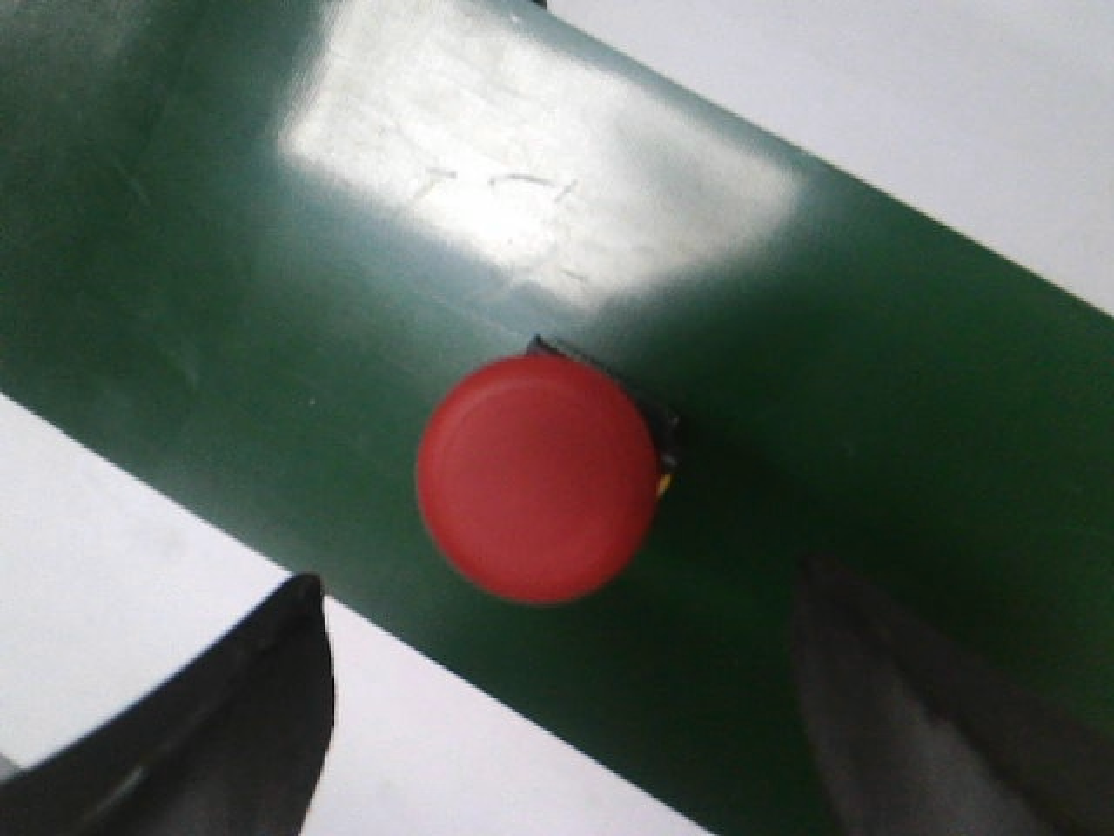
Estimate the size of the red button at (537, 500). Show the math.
Physical span ~ 3.8 cm
Edge pixels: (537, 356), (537, 601)
Apparent span = 601 - 356 = 245 px
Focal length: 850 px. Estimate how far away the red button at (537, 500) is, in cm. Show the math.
Depth = focal length * physical span / apparent span = 850 * 3.8 / 245 = 13.2 cm
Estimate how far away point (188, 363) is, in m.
0.22
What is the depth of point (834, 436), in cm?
19.9
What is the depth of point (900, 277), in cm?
19.4
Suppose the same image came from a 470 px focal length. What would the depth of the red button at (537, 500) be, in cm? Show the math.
Depth = focal length * physical span / apparent span = 470 * 3.8 / 245 = 7.3 cm
